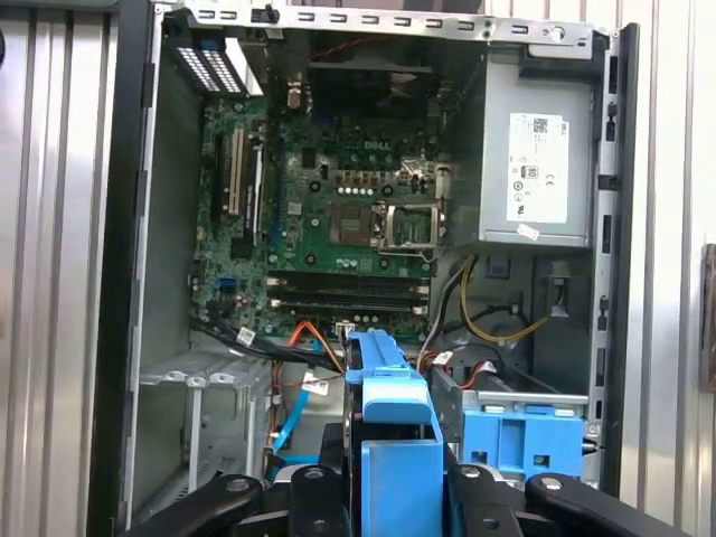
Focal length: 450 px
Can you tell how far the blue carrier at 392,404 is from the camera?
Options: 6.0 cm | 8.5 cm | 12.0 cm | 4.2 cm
12.0 cm
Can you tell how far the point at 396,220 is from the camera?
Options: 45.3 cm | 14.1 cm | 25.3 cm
45.3 cm
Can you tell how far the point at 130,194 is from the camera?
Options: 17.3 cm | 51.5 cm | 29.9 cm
29.9 cm
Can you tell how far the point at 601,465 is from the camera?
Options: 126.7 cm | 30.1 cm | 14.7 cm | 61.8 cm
30.1 cm
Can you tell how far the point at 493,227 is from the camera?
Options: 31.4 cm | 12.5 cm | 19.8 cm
31.4 cm
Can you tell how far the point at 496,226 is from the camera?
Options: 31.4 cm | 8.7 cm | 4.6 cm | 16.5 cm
31.4 cm
